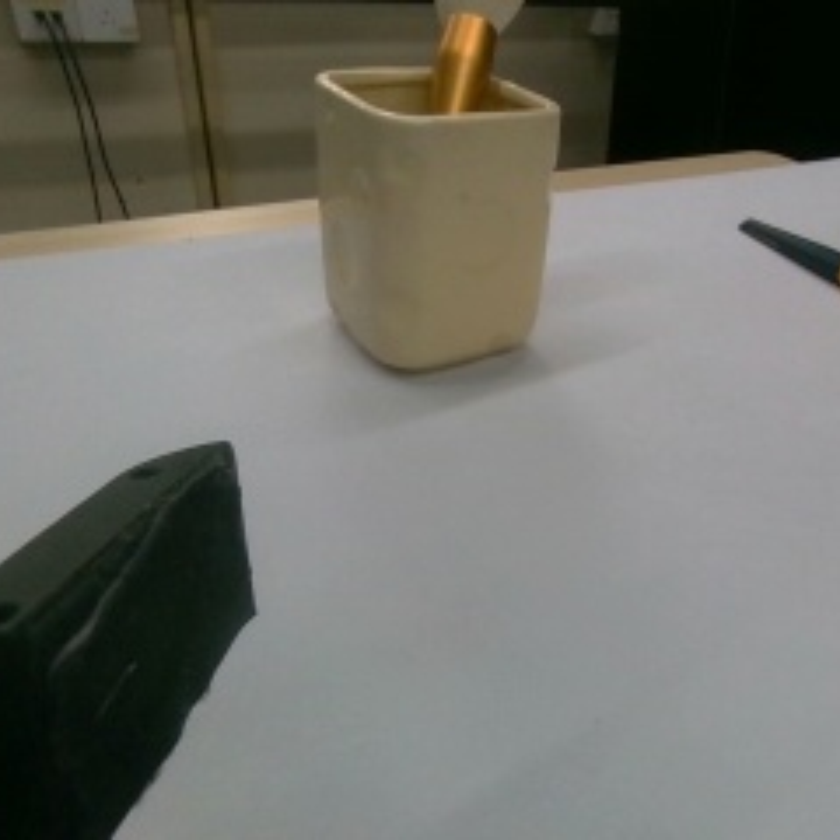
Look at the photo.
- I'd like to know the width of the cream square cup @ (435, 215). Answer in millimeters. Format: JSON
- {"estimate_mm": 95}
- depth of the cream square cup @ (435, 215)
Answer in millimeters. Format: JSON
- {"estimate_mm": 287}
- What's the as-the-crow-flies distance from the cream square cup @ (435, 215) to the makeup brush @ (463, 57) (millimeters)? Format: JSON
- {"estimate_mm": 81}
- What's the distance from my viewpoint to the makeup brush @ (463, 57) (millimeters)? Format: JSON
- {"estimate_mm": 318}
